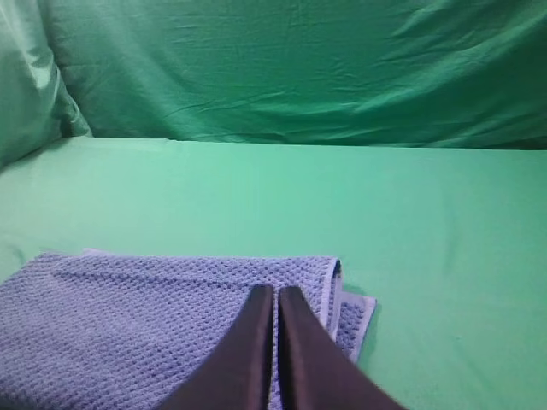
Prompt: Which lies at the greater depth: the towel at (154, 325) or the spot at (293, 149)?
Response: The spot at (293, 149)

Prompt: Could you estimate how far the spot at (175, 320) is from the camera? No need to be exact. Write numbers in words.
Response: Fifty centimetres

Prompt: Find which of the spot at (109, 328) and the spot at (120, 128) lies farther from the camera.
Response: The spot at (120, 128)

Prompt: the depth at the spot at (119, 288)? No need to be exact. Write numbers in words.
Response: Fifty-five centimetres

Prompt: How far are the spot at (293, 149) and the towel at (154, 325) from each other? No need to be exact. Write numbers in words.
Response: Forty-one centimetres

